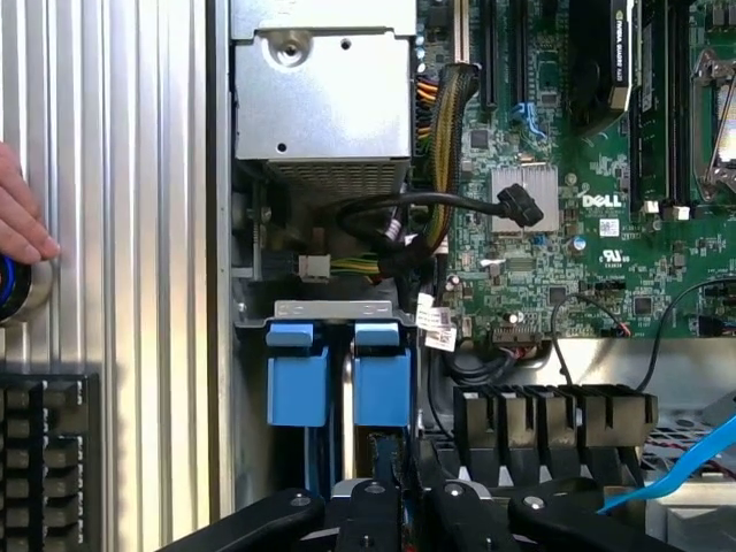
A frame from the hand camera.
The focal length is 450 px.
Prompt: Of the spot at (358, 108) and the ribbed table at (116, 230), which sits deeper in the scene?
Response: The ribbed table at (116, 230).

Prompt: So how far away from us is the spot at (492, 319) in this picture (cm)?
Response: 30.8 cm.

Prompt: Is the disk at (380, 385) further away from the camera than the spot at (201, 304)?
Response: No.

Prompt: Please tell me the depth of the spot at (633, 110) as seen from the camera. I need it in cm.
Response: 30.3 cm.

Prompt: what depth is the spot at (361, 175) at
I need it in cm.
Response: 18.6 cm.

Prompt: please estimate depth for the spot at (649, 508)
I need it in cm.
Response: 22.7 cm.

